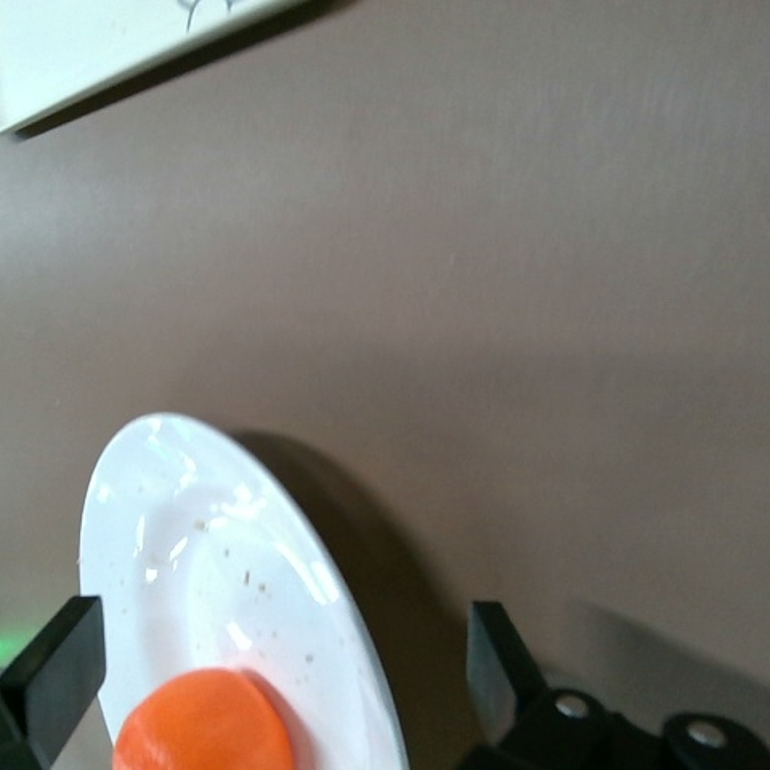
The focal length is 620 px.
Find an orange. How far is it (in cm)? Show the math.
Pixel: (209, 721)
Endpoints: (127, 719), (279, 719)
Size in the image = 279 − 127 = 152 px
True size ≈ 6.0 cm
Depth = focal length × true size ÷ size in the image = 620 × 6.0 ÷ 152 = 24.5 cm
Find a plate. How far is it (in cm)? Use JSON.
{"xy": [209, 568], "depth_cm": 29.2}
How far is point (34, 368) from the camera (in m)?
0.45
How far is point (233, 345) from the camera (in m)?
0.27
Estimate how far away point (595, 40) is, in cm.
14.6
